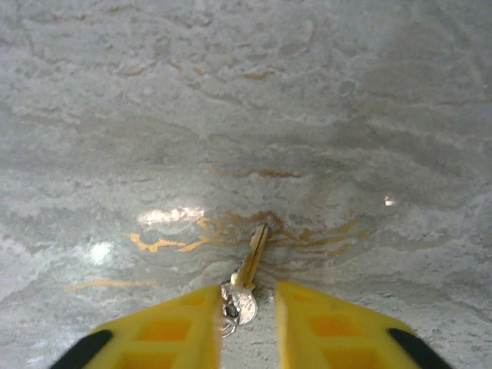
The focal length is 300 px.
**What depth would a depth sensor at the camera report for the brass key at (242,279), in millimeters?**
Approximately 99 millimetres.

